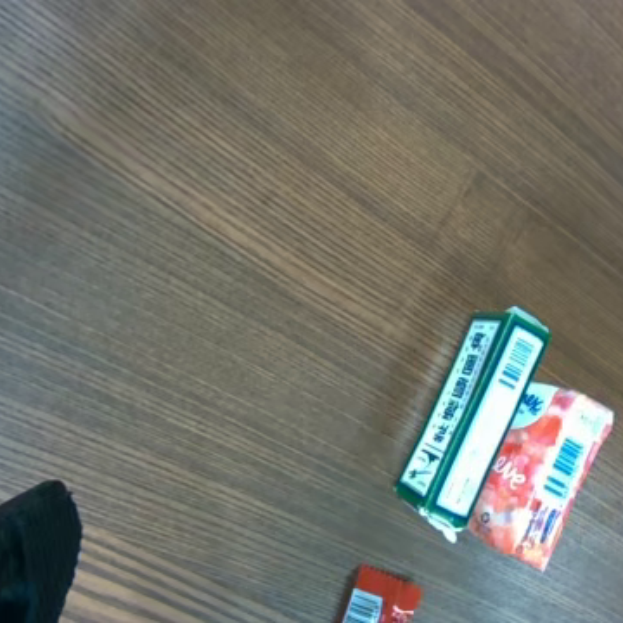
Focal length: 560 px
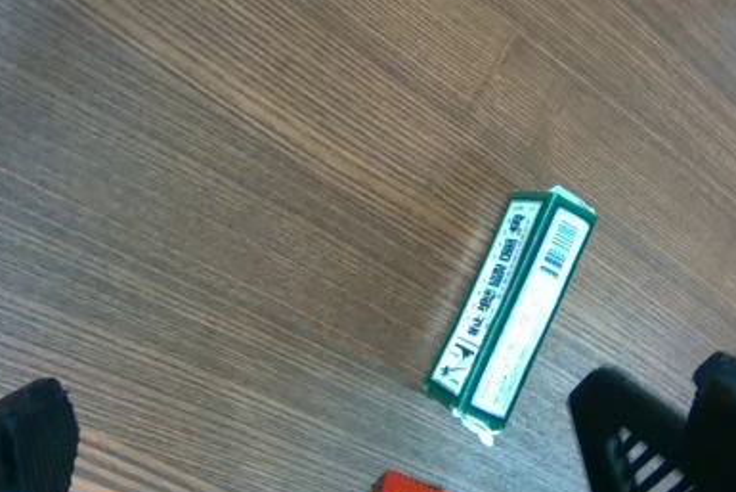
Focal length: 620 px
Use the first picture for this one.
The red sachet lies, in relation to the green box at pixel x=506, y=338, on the left side of it in the image.
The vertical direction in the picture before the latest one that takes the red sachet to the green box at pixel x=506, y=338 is up.
